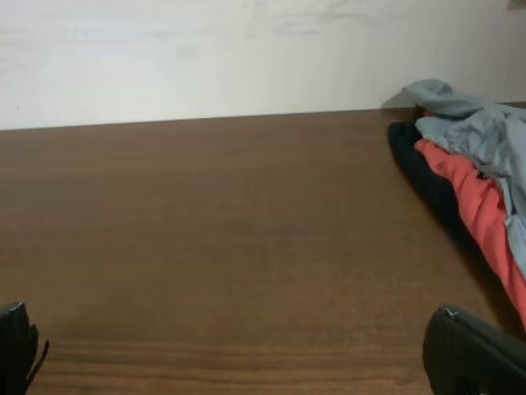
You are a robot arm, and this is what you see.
The red garment seen at (x=478, y=192): left or right of the hand?
Right
Is the gripper going to be short of the red garment seen at (x=478, y=192) even after moving 50 centimetres in the direction it points? Yes or no?
No
